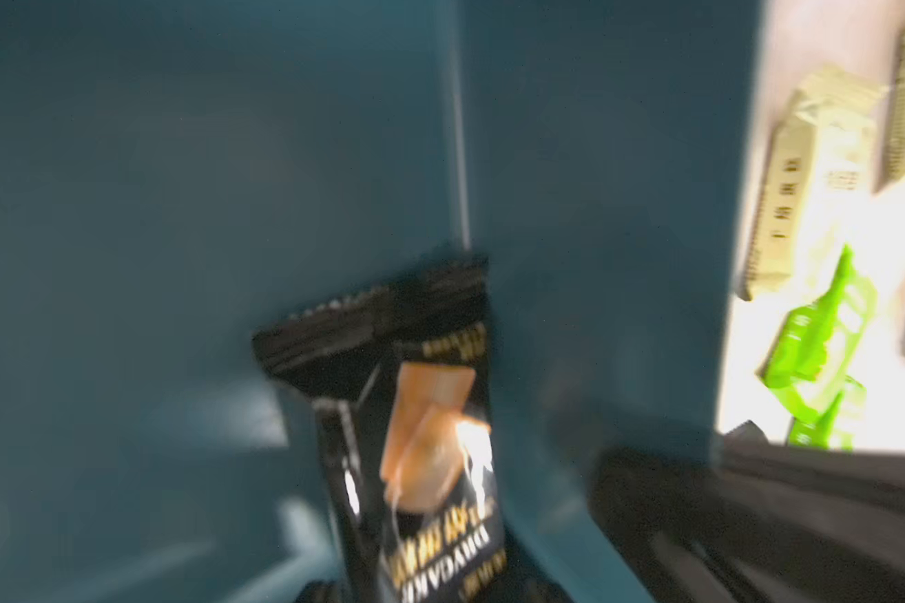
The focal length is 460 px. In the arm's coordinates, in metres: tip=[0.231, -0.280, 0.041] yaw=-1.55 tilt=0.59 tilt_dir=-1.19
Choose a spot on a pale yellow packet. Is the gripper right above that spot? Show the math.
Pale yellow packet: pixel (815, 183)
Going straight down, the gripper lands at: (380, 541)
Error right in the picture ~ 0.185 m
Error up in the picture ~ 0.076 m
Picture right, in the arm's axes = (cos(yaw), sin(yaw)) = (cos(-1.55), sin(-1.55)) = (0.021, -1.000)
Picture up, in the arm's axes = (-sin(yaw), cos(yaw)) = (1.000, 0.021)
Move = error right * picture right + error up * picture up = 0.185 * (0.021, -1.000) + 0.076 * (1.000, 0.021) = (0.080, -0.183) m
New position = tip + move = (0.231, -0.280) + (0.080, -0.183) = (0.311, -0.463) m
Length of the move = sqrt(0.080**2 + (-0.183)**2) = 0.200 m
Lined up (within 0.02 m)? 0.200 >= 0.02, so no
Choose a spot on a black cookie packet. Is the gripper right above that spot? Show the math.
Black cookie packet: pixel (383, 355)
Going straight down, the gripper lands at: (380, 541)
Error right in the picture ~ 0.004 m
Error up in the picture ~ 0.041 m
Picture right, in the arm's axes = (cos(yaw), sin(yaw)) = (cos(-1.55), sin(-1.55)) = (0.021, -1.000)
Picture up, in the arm's axes = (-sin(yaw), cos(yaw)) = (1.000, 0.021)
Move = error right * picture right + error up * picture up = 0.004 * (0.021, -1.000) + 0.041 * (1.000, 0.021) = (0.041, -0.003) m
New position = tip + move = (0.231, -0.280) + (0.041, -0.003) = (0.272, -0.283) m
Length of the move = sqrt(0.041**2 + (-0.003)**2) = 0.041 m
Lined up (within 0.02 m)? 0.041 >= 0.02, so no
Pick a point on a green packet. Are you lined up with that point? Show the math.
Green packet: pixel (824, 327)
Going straight down, the gripper lands at: (380, 541)
Error right in the picture ~ 0.220 m
Error up in the picture ~ 0.018 m
Picture right, in the arm's axes = (cos(yaw), sin(yaw)) = (cos(-1.55), sin(-1.55)) = (0.021, -1.000)
Picture up, in the arm's axes = (-sin(yaw), cos(yaw)) = (1.000, 0.021)
Move = error right * picture right + error up * picture up = 0.220 * (0.021, -1.000) + 0.018 * (1.000, 0.021) = (0.023, -0.220) m
New position = tip + move = (0.231, -0.280) + (0.023, -0.220) = (0.254, -0.500) m
Length of the move = sqrt(0.023**2 + (-0.220)**2) = 0.221 m
Lined up (within 0.02 m)? 0.221 >= 0.02, so no
